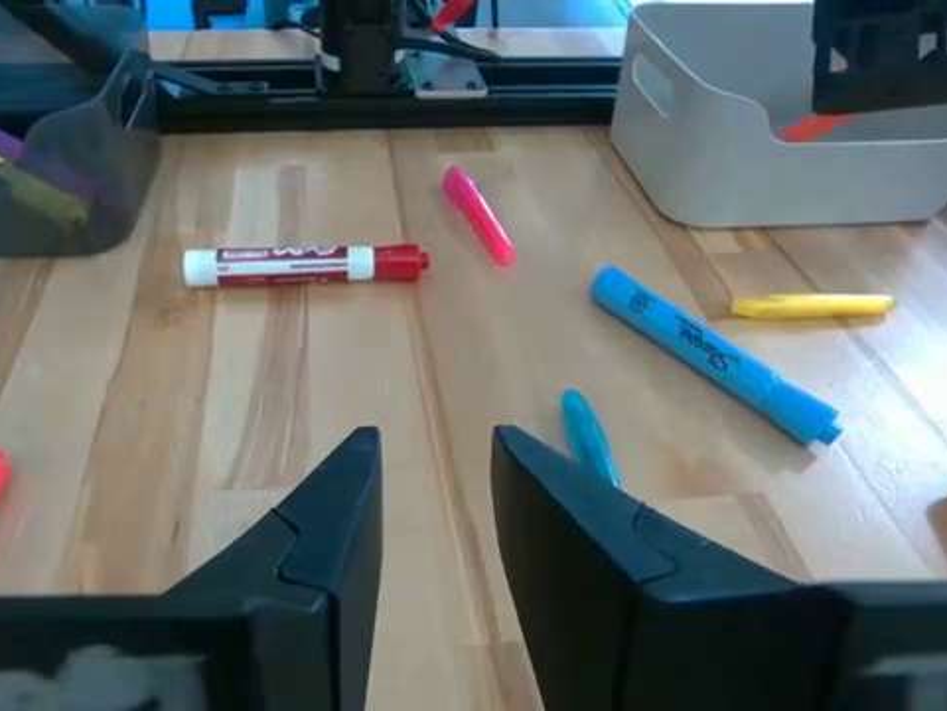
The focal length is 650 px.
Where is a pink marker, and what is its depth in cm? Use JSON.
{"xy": [480, 212], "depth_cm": 36.2}
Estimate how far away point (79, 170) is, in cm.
30.2
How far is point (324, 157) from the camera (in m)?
0.420
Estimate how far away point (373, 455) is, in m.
0.093
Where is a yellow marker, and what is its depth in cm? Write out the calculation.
Pixel: (809, 305)
Opposite edges: (732, 306), (894, 306)
Apparent span = 894 − 732 = 162 px
True span ≈ 8.3 cm
Depth = focal length × true span ÷ apparent span = 650 × 8.3 ÷ 162 = 33.3 cm
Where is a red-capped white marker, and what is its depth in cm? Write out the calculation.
Pixel: (306, 261)
Opposite edges: (182, 268), (429, 261)
Apparent span = √((429 − 182)² + (268 − 261)²) = 247 px
True span ≈ 12.2 cm
Depth = focal length × true span ÷ apparent span = 650 × 12.2 ÷ 247 = 32.1 cm
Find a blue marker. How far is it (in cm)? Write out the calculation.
Pixel: (711, 356)
Opposite edges: (594, 280), (835, 438)
Apparent span = √((835 − 594)² + (438 − 280)²) = 288 px
True span ≈ 12.0 cm
Depth = focal length × true span ÷ apparent span = 650 × 12.0 ÷ 288 = 27.1 cm
